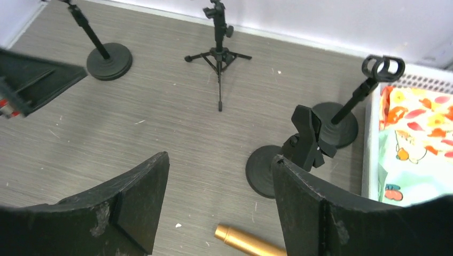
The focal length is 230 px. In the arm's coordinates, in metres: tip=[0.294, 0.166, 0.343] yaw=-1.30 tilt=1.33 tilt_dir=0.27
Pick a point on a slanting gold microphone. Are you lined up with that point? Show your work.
Slanting gold microphone: at (241, 240)
Spot straight below the gripper: (223, 215)
Offset right in the picture: about 0.031 m
Offset up in the picture: about -0.045 m
Picture right, in the arm's axes = (cos(yaw), sin(yaw)) = (cos(-1.30), sin(-1.30)) = (0.267, -0.964)
Picture up, in the arm's axes = (-sin(yaw), cos(yaw)) = (0.964, 0.267)
Move = offset right * picture right + offset up * picture up = 0.031 * (0.267, -0.964) + (-0.045) * (0.964, 0.267) = (-0.035, -0.042) m
Goal = tip + move = (0.294, 0.166) + (-0.035, -0.042) = (0.259, 0.124) m
Length of the move = sqrt((-0.035)^2 + (-0.042)^2) = 0.055 m
Lined up (within 0.02 m)? 0.055 >= 0.02, so no
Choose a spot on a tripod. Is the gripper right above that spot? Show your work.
Tripod: at (219, 52)
Spot straight below the gripper: (223, 215)
Offset right in the picture: about -0.007 m
Offset up in the picture: about 0.314 m
Picture right, in the arm's axes = (cos(yaw), sin(yaw)) = (cos(-1.30), sin(-1.30)) = (0.267, -0.964)
Picture up, in the arm's axes = (-sin(yaw), cos(yaw)) = (0.964, 0.267)
Move = offset right * picture right + offset up * picture up = -0.007 * (0.267, -0.964) + 0.314 * (0.964, 0.267) = (0.301, 0.091) m
Goal = tip + move = (0.294, 0.166) + (0.301, 0.091) = (0.595, 0.257) m
Length of the move = sqrt(0.301^2 + 0.091^2) = 0.314 m
Lined up (within 0.02 m)? 0.314 >= 0.02, so no
